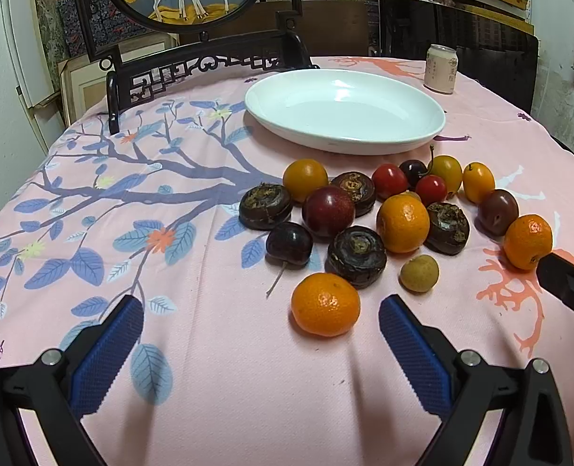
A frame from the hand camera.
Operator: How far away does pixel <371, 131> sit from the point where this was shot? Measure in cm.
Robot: 32.1
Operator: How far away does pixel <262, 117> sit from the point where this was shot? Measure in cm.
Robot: 28.0
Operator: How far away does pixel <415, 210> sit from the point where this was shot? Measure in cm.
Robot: 18.3
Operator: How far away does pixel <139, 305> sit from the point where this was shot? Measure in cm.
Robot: 10.6
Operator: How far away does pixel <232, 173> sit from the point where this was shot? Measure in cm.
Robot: 27.4
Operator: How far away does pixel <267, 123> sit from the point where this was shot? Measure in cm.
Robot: 27.7
